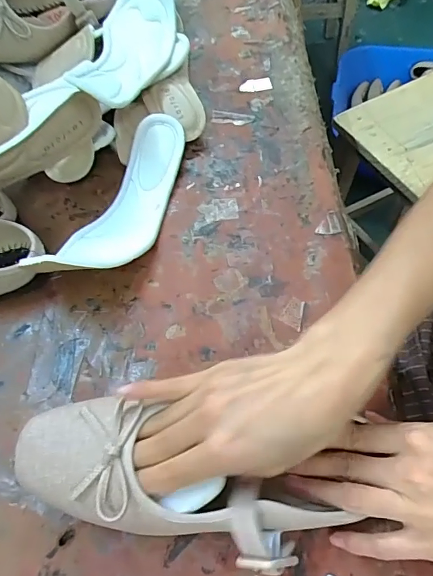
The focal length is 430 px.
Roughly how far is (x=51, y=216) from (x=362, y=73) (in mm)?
1292

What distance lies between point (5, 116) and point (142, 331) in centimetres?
25.2

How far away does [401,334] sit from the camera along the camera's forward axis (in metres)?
0.256

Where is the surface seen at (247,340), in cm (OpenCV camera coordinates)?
(2.6, 4.4, 36.3)

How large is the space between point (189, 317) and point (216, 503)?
0.156m

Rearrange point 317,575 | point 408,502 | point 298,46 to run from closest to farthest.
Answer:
point 408,502, point 317,575, point 298,46

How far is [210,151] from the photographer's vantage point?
475mm

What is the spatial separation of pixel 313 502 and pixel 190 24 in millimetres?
607

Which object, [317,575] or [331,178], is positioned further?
[331,178]

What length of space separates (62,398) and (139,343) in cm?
7.3

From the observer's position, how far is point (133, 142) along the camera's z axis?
448 millimetres

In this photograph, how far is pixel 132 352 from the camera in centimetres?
36.0

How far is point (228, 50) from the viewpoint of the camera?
56.7 cm

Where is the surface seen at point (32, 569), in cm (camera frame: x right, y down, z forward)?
(-12.1, 18.5, 28.5)

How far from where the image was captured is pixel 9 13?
1.594ft

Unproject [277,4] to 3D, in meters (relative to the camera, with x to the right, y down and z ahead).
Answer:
(0.085, -0.392, 0.600)

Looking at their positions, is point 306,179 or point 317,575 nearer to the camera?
point 317,575

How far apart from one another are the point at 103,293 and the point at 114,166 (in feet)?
0.510

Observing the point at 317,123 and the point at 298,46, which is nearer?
the point at 317,123

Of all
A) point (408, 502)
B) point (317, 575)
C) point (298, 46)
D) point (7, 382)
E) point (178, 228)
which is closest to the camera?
point (408, 502)

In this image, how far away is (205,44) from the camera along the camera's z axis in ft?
1.882

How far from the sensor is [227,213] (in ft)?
1.416

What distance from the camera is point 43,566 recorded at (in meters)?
0.286
